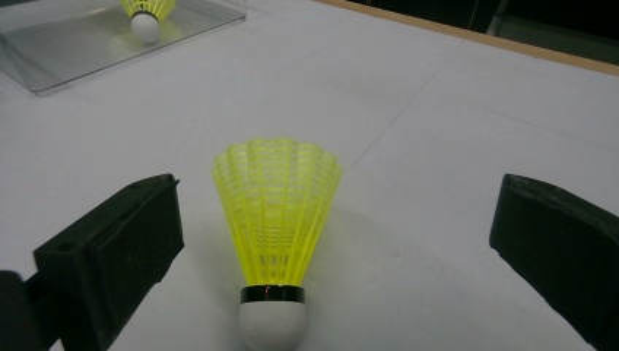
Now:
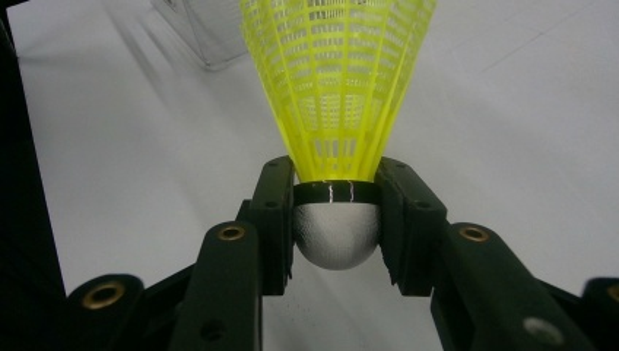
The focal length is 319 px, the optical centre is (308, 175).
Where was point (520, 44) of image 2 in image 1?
[300, 59]
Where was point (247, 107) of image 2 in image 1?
[74, 120]
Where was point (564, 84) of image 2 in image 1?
[325, 80]
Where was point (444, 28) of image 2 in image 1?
[248, 52]
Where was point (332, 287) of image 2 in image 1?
hidden
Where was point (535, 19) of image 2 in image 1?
[311, 44]
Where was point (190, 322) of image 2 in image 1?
on the gripper
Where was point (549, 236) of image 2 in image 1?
hidden
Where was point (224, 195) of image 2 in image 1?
[47, 185]
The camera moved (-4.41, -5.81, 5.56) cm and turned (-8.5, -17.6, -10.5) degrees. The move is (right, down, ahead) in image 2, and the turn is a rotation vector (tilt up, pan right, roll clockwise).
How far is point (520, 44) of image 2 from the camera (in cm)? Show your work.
Same point in image 1: (300, 59)
Lens distortion: small
Corrected for the turn = (300, 59) rotated by (8.5, 17.6, 10.5) degrees = (433, 4)
Shift in x = 433 - 520 = -87 px
Pixels from centre = 433 - 308 = 125 px
Depth = (focal length * move right - pixels from centre * move ahead) / shift = (319 * (-4.41) - 125 * 5.56) / (-87) = (-1406.79 - 695) / (-87) = -2101.79 / (-87) = 24.2 cm
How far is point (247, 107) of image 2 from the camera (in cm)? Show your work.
Same point in image 1: (74, 120)
Lens distortion: small
Corrected for the turn = (74, 120) rotated by (8.5, 17.6, 10.5) degrees = (209, 52)
Shift in y = 52 - 107 = -55 px
Pixels from centre = 52 - 175 = -123 px
Depth = (focal length * move down - pixels from centre * move ahead) / shift = (319 * (-5.81) - (-123) * 5.56) / (-55) = (-1853.39 - (-683.88)) / (-55) = -1169.51 / (-55) = 21.3 cm
